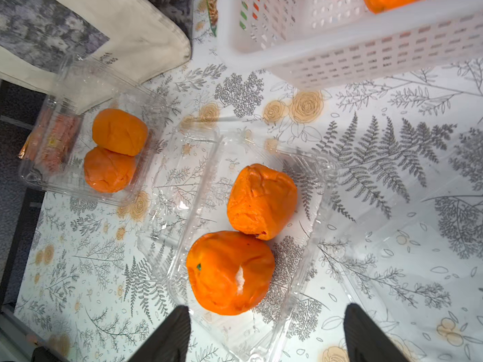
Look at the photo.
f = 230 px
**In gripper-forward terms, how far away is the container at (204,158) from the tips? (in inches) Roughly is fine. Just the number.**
9

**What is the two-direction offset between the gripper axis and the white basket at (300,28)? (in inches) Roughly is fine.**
2 to the right, 5 up

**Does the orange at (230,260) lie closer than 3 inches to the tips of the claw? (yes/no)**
no

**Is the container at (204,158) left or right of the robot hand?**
left

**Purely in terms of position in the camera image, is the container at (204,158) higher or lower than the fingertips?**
higher

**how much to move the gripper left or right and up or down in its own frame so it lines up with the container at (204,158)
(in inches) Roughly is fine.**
3 to the left, 1 down

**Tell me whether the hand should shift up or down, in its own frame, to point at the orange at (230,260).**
down

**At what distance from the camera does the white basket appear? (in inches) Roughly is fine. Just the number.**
11

